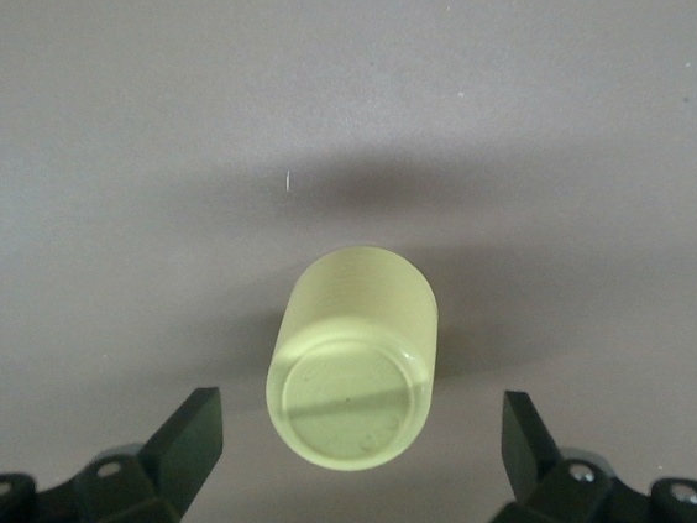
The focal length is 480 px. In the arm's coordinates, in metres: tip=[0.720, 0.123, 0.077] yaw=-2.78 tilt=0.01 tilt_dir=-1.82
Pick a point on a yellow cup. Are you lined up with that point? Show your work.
Yellow cup: pixel (352, 376)
Going straight down, the gripper lands at: (367, 402)
Gap right in the picture ≈ -0.005 m
Gap up in the picture ≈ 0.013 m
Picture right, in the arm's axes = (cos(yaw), sin(yaw)) = (cos(-2.78), sin(-2.78)) = (-0.935, -0.354)
Picture up, in the arm's axes = (-sin(yaw), cos(yaw)) = (0.354, -0.935)
Move = gap right × picture right + gap up × picture up = -0.005 × (-0.935, -0.354) + 0.013 × (0.354, -0.935) = (0.009, -0.010) m
New position = tip + move = (0.720, 0.123) + (0.009, -0.010) = (0.729, 0.113) m
Length of the move = √(0.009² + (-0.010)²) = 0.013 m
Lined up (within 0.02 m)? 0.013 < 0.02, so yes
